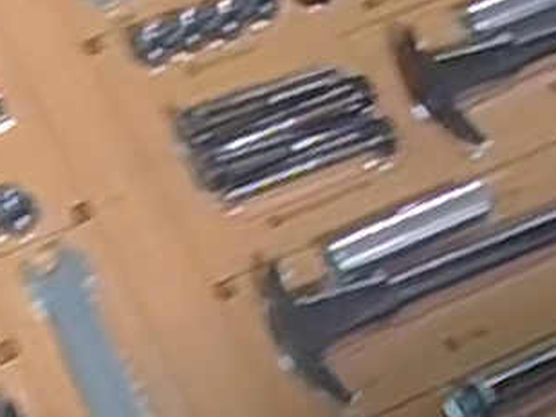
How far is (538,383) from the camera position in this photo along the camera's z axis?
0.495 m

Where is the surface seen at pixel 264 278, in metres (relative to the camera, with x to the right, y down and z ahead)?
(-0.005, 0.026, 0.500)

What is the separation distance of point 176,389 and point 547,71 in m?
0.215

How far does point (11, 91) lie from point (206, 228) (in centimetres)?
9.8

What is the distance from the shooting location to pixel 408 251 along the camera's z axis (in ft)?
1.670

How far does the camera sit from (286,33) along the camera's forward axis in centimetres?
55.4

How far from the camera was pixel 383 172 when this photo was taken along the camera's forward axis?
529 millimetres

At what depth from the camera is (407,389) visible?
0.487 metres

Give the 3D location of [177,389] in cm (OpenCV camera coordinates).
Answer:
(-3.6, 6.5, 47.3)

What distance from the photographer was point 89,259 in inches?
19.38

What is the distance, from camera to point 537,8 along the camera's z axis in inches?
22.42

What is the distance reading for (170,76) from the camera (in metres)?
0.538

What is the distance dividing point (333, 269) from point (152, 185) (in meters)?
0.077

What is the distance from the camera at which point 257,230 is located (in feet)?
1.672

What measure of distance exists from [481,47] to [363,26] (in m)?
0.049

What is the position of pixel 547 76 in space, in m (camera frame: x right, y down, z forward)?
(0.112, -0.056, 0.566)

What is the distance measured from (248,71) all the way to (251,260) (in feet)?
0.281
